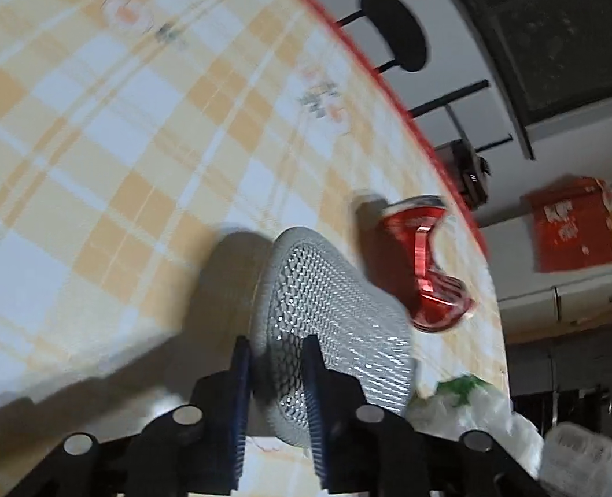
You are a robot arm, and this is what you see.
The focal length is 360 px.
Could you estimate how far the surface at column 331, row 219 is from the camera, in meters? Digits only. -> 0.228
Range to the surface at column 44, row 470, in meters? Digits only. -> 0.049
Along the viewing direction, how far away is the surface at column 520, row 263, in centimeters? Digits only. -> 153.5
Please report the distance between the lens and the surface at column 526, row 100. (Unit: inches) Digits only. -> 52.8
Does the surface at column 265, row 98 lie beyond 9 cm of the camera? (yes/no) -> Yes
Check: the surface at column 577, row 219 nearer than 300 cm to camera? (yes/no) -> Yes
